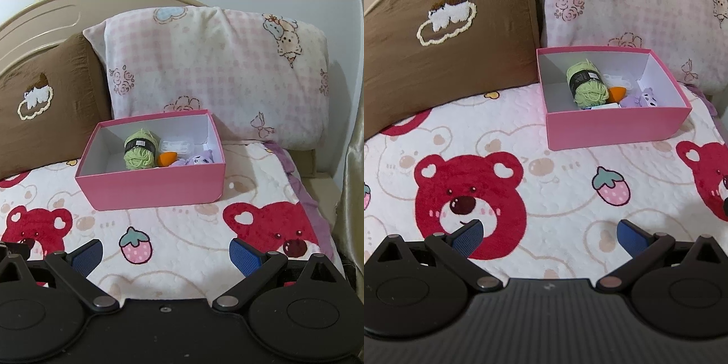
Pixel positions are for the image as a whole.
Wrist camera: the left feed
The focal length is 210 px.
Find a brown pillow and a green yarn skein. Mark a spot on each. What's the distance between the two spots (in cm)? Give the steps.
Brown pillow: at (33, 120), depth: about 43.6 cm
Green yarn skein: at (139, 153), depth: about 40.3 cm
Gap in the image plane: about 31.0 cm
Depth gap = 43.6 - 40.3 = 3.3 cm
Straight-line distance = sqrt(gap in the image plane^2 + depth gap^2) = sqrt(31.0^2 + 3.3^2) = 31.2 cm
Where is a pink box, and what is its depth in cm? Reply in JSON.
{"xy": [156, 185], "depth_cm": 34.2}
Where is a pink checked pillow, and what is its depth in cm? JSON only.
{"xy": [217, 73], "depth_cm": 37.7}
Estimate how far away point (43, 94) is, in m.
0.405
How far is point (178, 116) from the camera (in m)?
0.434
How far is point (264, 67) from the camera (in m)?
0.346
